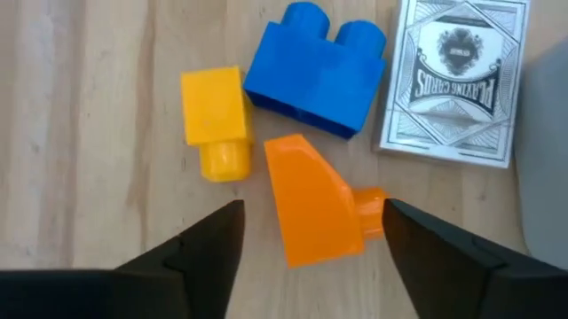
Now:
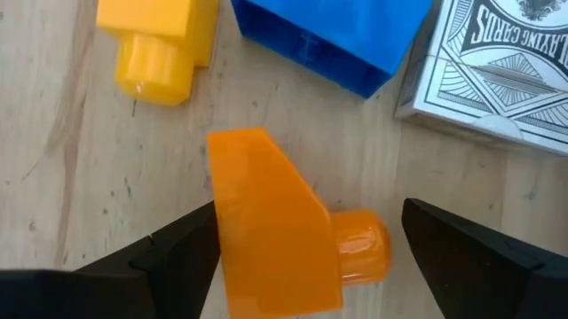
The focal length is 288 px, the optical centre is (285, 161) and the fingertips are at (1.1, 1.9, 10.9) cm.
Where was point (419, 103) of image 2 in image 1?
[383, 143]
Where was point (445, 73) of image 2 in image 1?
[400, 121]
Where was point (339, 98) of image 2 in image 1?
[329, 143]
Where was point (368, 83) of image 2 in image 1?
[347, 132]
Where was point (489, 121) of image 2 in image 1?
[435, 150]
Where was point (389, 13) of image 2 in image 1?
[351, 90]
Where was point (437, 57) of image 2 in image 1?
[393, 110]
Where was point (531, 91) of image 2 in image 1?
[463, 125]
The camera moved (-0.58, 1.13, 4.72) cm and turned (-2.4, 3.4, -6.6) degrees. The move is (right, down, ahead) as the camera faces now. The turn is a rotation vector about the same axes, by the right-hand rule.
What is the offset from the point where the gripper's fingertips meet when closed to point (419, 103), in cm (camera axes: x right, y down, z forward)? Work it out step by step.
In image 1: (383, 143)
Lens distortion: small
Corrected for the turn = (383, 143) rotated by (2.4, -3.4, 6.6) degrees = (367, 142)
Disparity in x = 367 - 419 = -52 px
Pixels from centre = 367 - 285 = 82 px
Depth = (focal length · move right - pixels from centre · move ahead) / disparity = (288 · (-0.58) - 82 · 4.72) / (-52) = (-167.04 - 387.04) / (-52) = -554.08 / (-52) = 10.7 cm
Right of the camera = (x - centre x) · depth / focal length = (419 - 285) · 10.7 / 288 = 5.0 cm
Down from the camera = (y - centre y) · depth / focal length = (103 - 161) · 10.7 / 288 = -2.2 cm
Offset = (right, down, depth) - fingertips = (5.0, -2.2, 10.7) - (1.1, 1.9, 10.9) = (3.9, -4.1, -0.2) cm
If I closed now, would that point be between the fingertips? no
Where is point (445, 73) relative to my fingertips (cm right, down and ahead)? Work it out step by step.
In image 1: (400, 121)
Lens distortion: small
Corrected for the turn = (400, 121) rotated by (2.4, -3.4, 6.6) degrees = (386, 122)
Disparity in x = 386 - 445 = -59 px
Pixels from centre = 386 - 285 = 101 px
Depth = (focal length · move right - pixels from centre · move ahead) / disparity = (288 · (-0.58) - 101 · 4.72) / (-59) = (-167.04 - 476.72) / (-59) = -643.76 / (-59) = 10.9 cm
Right of the camera = (x - centre x) · depth / focal length = (445 - 285) · 10.9 / 288 = 6.1 cm
Down from the camera = (y - centre y) · depth / focal length = (73 - 161) · 10.9 / 288 = -3.3 cm
Offset = (right, down, depth) - fingertips = (6.1, -3.3, 10.9) - (1.1, 1.9, 10.9) = (5.0, -5.2, 0.0) cm
If I closed now, would that point be between the fingertips? no
